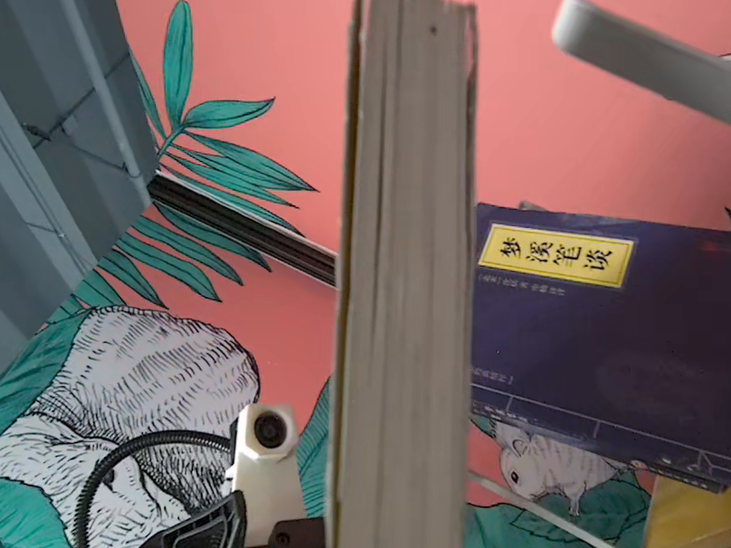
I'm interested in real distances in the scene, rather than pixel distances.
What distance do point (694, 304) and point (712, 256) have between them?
29 mm

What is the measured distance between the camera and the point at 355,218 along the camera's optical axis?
0.244 feet

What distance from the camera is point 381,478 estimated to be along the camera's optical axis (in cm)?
6.9

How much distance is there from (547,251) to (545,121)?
0.276 meters

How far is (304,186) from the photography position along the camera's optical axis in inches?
35.21

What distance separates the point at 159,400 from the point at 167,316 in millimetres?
124

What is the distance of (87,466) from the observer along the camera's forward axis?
792 millimetres

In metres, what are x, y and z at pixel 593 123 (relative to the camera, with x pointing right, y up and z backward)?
(0.221, 0.134, -0.590)

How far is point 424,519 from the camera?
69 millimetres

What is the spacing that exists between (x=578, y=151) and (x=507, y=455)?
1.380 feet

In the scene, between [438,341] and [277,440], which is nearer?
[438,341]

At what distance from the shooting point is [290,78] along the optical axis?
2.483ft

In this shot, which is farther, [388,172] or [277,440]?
[277,440]

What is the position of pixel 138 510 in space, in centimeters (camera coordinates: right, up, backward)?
(-28.7, -28.2, -76.5)

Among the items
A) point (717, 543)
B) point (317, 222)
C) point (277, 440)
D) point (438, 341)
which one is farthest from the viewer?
point (317, 222)

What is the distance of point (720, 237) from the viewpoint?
333mm

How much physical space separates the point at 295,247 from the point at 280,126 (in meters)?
0.212

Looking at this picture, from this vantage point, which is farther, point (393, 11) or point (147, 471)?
point (147, 471)

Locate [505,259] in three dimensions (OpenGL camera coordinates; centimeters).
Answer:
(9.0, 0.7, -39.0)

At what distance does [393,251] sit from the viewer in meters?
0.074

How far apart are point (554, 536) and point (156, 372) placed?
0.587 meters

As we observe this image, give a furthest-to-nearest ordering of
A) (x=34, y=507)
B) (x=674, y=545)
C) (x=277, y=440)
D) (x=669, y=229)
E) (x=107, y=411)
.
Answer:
(x=107, y=411) > (x=34, y=507) > (x=277, y=440) > (x=669, y=229) > (x=674, y=545)

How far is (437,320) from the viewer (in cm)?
7.3
